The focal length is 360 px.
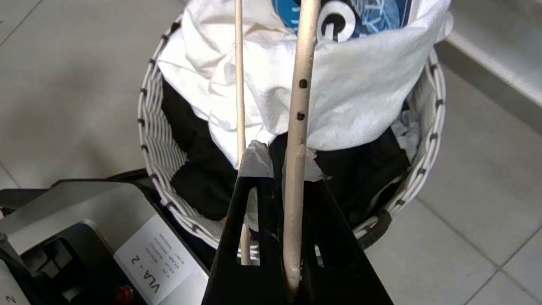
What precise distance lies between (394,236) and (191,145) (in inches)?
17.58

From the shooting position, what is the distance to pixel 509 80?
2.164 feet

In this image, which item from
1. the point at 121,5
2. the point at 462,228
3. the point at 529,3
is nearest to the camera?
the point at 529,3

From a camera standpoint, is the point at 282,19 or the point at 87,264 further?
the point at 87,264

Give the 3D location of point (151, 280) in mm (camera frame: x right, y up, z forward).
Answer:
(-172, -183, 504)

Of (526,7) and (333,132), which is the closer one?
(333,132)

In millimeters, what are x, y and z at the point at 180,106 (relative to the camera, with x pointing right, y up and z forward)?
(-123, 62, 488)

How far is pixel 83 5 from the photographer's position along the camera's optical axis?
36.31 inches

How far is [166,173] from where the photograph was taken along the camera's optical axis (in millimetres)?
467

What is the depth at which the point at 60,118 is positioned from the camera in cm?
87.3

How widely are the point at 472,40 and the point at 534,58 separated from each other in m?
0.10

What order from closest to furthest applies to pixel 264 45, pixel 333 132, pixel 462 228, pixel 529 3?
pixel 264 45 < pixel 333 132 < pixel 529 3 < pixel 462 228

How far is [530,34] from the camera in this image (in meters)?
0.56

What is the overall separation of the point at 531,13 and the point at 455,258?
0.42m

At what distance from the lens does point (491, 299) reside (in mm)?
670

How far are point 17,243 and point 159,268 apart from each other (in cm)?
24.7

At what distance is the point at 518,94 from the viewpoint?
0.67 metres

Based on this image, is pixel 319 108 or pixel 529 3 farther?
pixel 529 3

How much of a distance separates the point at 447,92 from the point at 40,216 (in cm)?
77.3

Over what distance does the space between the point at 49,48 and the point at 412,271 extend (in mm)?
1001

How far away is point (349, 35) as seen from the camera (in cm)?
37.2

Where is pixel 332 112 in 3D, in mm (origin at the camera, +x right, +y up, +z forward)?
(62, 40, 379)

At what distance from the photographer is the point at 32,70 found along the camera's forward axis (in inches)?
35.85
